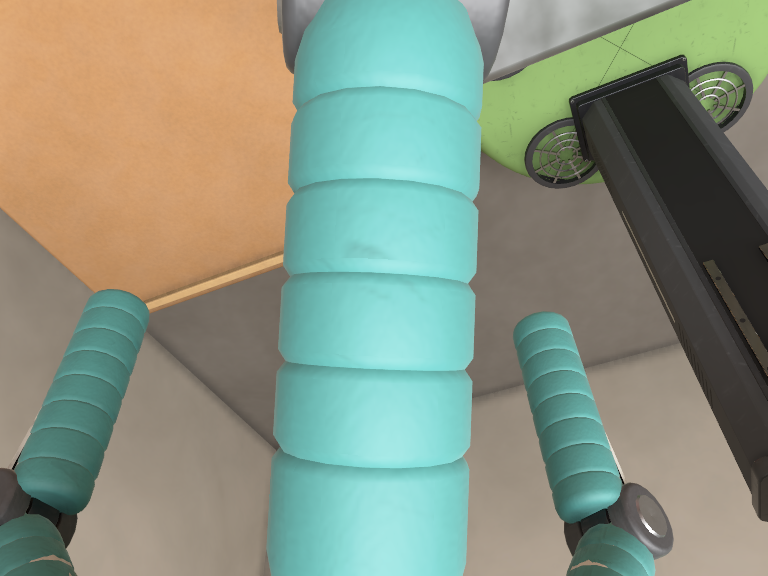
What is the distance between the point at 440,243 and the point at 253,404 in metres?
1.985

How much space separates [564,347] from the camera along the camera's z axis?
5.61 inches

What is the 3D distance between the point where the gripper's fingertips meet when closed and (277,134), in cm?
70.9

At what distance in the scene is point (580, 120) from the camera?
38.72 inches

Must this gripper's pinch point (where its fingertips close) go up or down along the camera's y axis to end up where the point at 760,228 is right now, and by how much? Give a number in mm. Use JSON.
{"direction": "up", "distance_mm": 52}

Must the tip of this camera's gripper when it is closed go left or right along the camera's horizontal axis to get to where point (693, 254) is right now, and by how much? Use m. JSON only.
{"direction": "right", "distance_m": 0.355}

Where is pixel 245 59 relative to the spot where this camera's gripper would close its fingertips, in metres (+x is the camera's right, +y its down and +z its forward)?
(-0.154, -0.253, 0.602)

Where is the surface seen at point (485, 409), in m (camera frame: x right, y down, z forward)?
(0.310, 0.371, 1.913)

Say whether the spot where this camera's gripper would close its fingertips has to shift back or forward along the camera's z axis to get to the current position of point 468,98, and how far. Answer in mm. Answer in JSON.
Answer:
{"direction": "back", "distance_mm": 87}

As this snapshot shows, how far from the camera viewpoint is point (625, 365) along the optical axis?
181.8 cm

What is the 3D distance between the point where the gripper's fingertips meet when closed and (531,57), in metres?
0.325

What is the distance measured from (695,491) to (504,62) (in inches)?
57.22

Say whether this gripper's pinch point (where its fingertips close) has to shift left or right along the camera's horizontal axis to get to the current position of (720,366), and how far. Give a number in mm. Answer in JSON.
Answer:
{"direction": "right", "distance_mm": 339}

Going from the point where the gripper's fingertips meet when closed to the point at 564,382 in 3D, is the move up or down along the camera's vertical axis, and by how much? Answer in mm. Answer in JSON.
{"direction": "down", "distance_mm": 34}

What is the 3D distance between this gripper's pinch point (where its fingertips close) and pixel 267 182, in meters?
0.752

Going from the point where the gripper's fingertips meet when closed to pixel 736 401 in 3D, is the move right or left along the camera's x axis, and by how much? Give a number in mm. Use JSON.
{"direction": "right", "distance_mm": 340}

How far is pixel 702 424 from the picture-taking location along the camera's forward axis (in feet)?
5.314

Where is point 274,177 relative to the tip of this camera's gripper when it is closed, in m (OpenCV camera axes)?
(-0.140, -0.136, 0.720)

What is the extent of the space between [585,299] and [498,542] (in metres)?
0.675

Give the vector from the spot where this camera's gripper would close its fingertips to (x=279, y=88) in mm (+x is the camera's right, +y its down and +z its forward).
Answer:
(-118, -228, 628)
